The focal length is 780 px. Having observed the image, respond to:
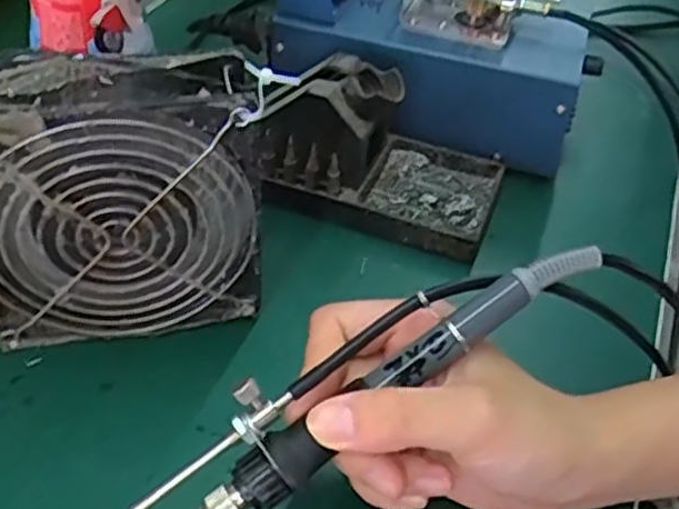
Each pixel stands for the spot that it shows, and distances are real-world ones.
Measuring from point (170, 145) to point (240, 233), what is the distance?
0.055 metres

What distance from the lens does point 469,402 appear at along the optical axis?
0.246 metres

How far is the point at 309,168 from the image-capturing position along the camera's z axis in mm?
418

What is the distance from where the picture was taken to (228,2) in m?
0.586

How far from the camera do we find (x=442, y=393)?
0.245m

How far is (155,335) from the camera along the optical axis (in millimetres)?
359

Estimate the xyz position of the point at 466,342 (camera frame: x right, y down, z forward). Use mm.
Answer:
(43, 30, 264)

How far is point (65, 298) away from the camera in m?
0.334

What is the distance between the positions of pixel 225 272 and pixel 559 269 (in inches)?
5.76

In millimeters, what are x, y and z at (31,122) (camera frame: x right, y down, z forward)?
(-109, -47, 277)

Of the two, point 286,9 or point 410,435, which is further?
point 286,9

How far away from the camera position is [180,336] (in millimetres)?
358

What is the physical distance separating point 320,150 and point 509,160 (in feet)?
0.397

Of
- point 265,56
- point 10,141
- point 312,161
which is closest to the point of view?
point 10,141

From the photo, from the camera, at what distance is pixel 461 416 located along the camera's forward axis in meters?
0.244

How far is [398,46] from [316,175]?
91 millimetres

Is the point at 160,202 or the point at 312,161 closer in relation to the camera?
the point at 160,202

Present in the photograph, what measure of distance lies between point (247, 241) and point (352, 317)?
0.246ft

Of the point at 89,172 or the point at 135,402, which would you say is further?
the point at 135,402

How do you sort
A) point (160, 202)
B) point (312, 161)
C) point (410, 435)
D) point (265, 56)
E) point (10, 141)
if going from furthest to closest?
point (265, 56) → point (312, 161) → point (160, 202) → point (10, 141) → point (410, 435)

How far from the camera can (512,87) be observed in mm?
428

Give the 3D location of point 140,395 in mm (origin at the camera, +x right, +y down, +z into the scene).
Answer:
(-86, 61, 335)

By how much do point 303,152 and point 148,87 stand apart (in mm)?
127
